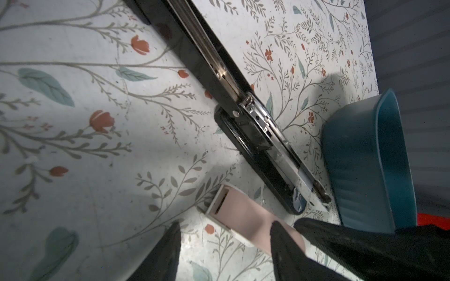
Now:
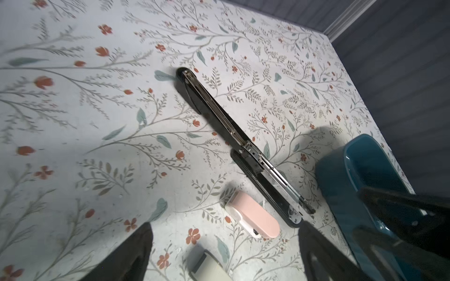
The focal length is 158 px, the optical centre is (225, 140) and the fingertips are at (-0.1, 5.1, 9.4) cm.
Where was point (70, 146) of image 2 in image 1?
out of view
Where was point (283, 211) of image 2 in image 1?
[286, 199]
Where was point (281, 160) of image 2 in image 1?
[287, 122]
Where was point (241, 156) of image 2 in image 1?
[234, 122]
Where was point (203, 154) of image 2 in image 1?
[161, 119]
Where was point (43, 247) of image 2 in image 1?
out of view
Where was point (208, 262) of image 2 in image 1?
out of view
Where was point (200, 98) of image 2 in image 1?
out of view
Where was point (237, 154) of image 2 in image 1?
[228, 118]
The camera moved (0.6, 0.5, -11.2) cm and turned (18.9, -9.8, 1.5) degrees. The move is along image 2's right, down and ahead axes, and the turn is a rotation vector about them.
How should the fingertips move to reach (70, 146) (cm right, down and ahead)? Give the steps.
Match in image 1: out of view, so can't triangulate
Estimated depth ≈ 16.6 cm
Right of the camera = (x - centre x) × depth / focal length = (70 - 225) × 16.6 / 158 = -16.3 cm
Down from the camera = (y - centre y) × depth / focal length = (146 - 140) × 16.6 / 158 = 0.6 cm
Offset = (right, down, depth) - fingertips = (-16.3, 0.6, 16.6) - (-0.1, 5.1, 9.4) = (-16.2, -4.5, 7.2) cm
Would closing now pinch that exact spot? no
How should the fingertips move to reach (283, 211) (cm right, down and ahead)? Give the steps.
Match in image 1: (286, 199)
Lens distortion: small
With the camera's turn undone = (286, 199) rotated by (-18.9, 9.8, -1.5) degrees = (341, 278)
Disparity in y = 278 - 211 = 67 px
Pixels from centre = 278 - 140 = 138 px
Depth = (focal length × move down - pixels from centre × move ahead) / disparity = (158 × 0.5 - 138 × (-11.2)) / 67 = (79 - (-1545.6)) / 67 = 1624.6 / 67 = 24.2 cm
Right of the camera ≈ 9.0 cm
Down from the camera ≈ 10.2 cm
Offset = (right, down, depth) - fingertips = (9.0, 10.2, 24.2) - (-0.1, 5.1, 9.4) = (9.1, 5.1, 14.8) cm
Would closing now pinch that exact spot? no
